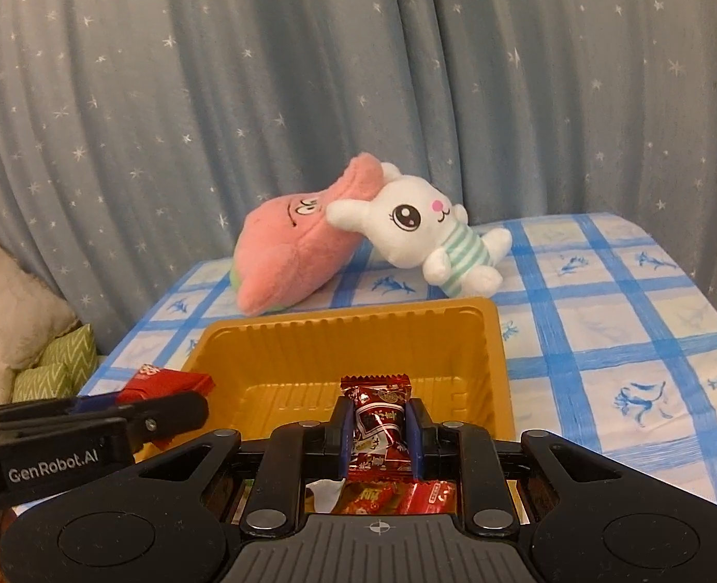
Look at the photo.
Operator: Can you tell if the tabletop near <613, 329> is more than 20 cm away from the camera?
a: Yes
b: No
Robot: a
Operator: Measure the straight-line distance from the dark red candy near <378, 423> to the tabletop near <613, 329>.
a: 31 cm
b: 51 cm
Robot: a
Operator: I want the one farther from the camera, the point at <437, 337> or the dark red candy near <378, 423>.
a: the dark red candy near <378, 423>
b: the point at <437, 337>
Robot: b
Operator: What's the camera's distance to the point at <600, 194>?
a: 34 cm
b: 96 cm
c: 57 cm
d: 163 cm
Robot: c
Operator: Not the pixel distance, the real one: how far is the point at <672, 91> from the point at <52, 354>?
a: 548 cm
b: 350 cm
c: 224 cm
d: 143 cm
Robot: d
